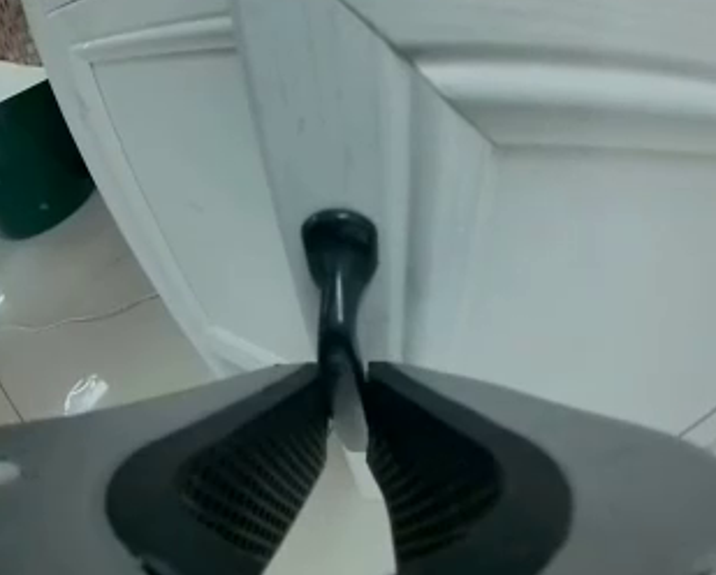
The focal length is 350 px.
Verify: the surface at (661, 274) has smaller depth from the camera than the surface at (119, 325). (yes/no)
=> Yes
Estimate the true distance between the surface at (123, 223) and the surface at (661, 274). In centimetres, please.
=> 46.7 cm
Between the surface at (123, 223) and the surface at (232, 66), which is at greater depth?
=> The surface at (123, 223)
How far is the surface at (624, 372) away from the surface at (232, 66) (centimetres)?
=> 28.1 cm
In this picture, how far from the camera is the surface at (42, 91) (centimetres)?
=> 77.7 cm
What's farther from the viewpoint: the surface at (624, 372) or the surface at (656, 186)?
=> The surface at (624, 372)
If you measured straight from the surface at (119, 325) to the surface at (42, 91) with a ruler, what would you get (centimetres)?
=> 82.5 cm
